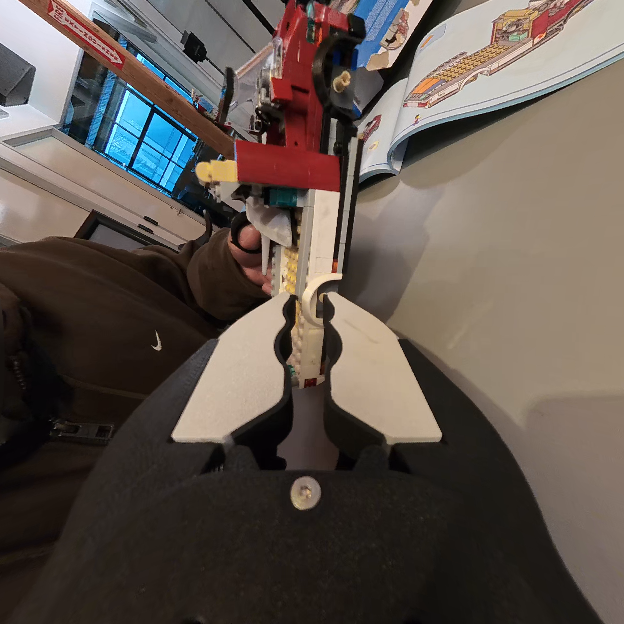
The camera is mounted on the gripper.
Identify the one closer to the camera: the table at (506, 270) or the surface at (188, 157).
the table at (506, 270)
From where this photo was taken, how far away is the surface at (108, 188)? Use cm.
~308.1 cm
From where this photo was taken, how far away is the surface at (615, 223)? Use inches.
~4.7 in
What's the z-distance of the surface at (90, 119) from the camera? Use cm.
~361.9 cm
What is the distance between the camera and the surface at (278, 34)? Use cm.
~11.7 cm
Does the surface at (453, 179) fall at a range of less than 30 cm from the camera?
yes
